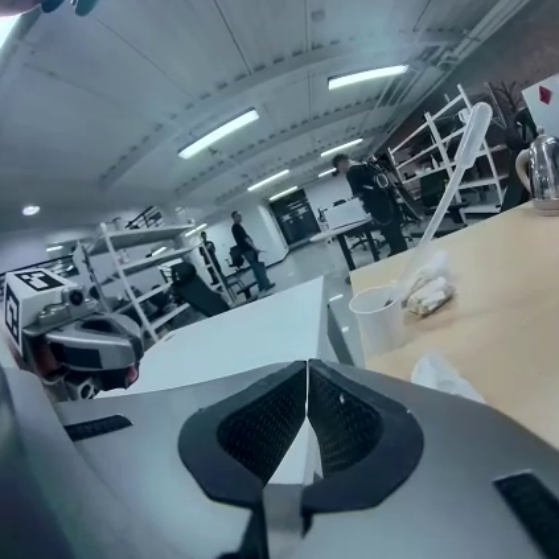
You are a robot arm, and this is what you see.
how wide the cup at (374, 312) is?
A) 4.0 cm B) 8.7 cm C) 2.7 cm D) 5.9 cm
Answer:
D
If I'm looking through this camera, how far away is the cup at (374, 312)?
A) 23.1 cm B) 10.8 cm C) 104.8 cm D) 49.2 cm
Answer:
A
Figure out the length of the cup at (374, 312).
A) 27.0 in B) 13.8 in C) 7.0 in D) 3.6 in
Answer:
D
